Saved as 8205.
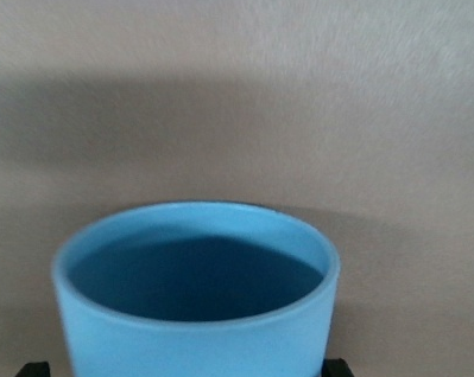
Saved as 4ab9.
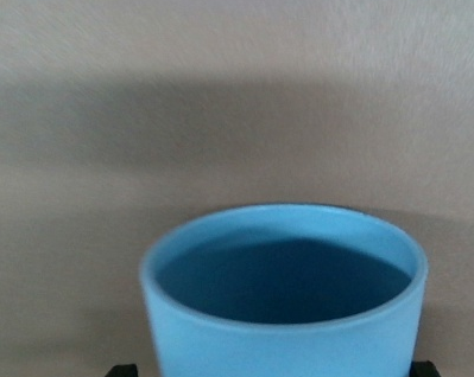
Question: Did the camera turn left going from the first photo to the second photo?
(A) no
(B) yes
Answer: (B) yes

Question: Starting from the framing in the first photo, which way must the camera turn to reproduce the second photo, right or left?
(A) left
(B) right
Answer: (A) left

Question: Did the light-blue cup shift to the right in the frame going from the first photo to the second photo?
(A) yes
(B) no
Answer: (A) yes

